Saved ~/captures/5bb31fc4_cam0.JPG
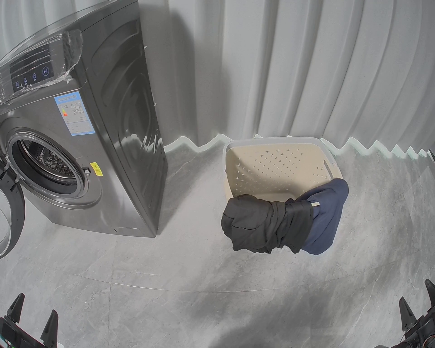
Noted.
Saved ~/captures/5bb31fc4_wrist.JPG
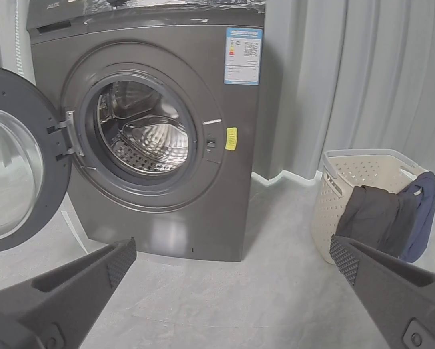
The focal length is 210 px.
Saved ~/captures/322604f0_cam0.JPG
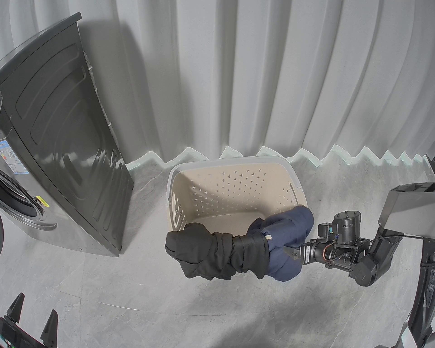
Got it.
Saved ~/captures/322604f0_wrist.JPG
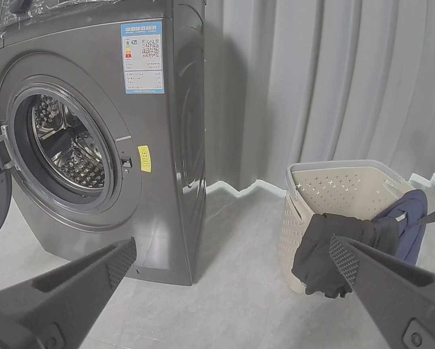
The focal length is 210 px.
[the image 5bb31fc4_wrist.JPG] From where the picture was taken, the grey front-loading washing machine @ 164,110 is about 73.0cm away.
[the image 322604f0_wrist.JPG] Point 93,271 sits 7.4cm from the camera.
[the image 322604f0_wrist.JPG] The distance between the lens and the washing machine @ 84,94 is 32.2cm.
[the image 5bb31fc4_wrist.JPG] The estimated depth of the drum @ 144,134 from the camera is 80.2cm.
